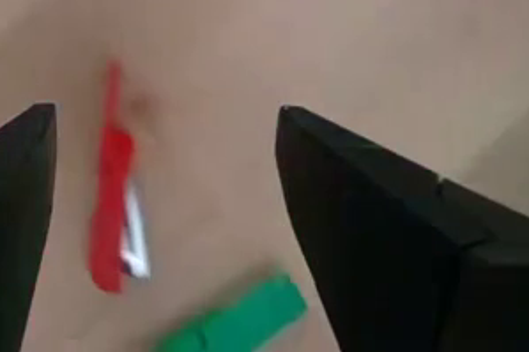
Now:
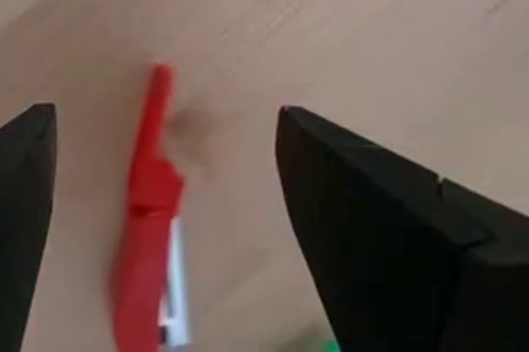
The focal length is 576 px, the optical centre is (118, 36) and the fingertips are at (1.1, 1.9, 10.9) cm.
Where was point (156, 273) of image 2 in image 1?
[118, 217]
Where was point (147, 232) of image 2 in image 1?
[107, 186]
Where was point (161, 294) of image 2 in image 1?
[122, 233]
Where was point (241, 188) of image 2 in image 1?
[189, 151]
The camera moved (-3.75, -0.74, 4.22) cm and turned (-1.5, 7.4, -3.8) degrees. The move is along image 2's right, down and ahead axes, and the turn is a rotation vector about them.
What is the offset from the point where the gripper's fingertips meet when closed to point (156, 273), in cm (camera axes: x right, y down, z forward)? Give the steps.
Same point in image 1: (118, 217)
Lens distortion: small
With the camera's turn undone = (118, 217) rotated by (1.5, -7.4, 3.8) degrees = (32, 199)
Disparity in x = 32 - 156 = -124 px
Pixels from centre = 32 - 118 = -86 px
Depth = (focal length * move right - pixels from centre * move ahead) / disparity = (576 * (-3.75) - (-86) * 4.22) / (-124) = (-2160 - (-362.92)) / (-124) = -1797.08 / (-124) = 14.5 cm
Right of the camera = (x - centre x) * depth / focal length = (156 - 118) * 14.5 / 576 = 1.0 cm
Down from the camera = (y - centre y) * depth / focal length = (273 - 36) * 14.5 / 576 = 6.0 cm
From the fingertips = (right, down, depth) - fingertips = (1.0, 6.0, 14.5) - (1.1, 1.9, 10.9) = (-0.1, 4.1, 3.6) cm
Between the fingers? no
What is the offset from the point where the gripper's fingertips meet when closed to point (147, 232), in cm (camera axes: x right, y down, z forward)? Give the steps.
Same point in image 1: (107, 186)
Lens distortion: small
With the camera's turn undone = (107, 186) rotated by (1.5, -7.4, 3.8) degrees = (23, 168)
Disparity in x = 23 - 147 = -124 px
Pixels from centre = 23 - 118 = -95 px
Depth = (focal length * move right - pixels from centre * move ahead) / disparity = (576 * (-3.75) - (-95) * 4.22) / (-124) = (-2160 - (-400.9)) / (-124) = -1759.1 / (-124) = 14.2 cm
Right of the camera = (x - centre x) * depth / focal length = (147 - 118) * 14.2 / 576 = 0.7 cm
Down from the camera = (y - centre y) * depth / focal length = (232 - 36) * 14.2 / 576 = 4.8 cm
From the fingertips = (right, down, depth) - fingertips = (0.7, 4.8, 14.2) - (1.1, 1.9, 10.9) = (-0.4, 2.9, 3.3) cm
Between the fingers? no
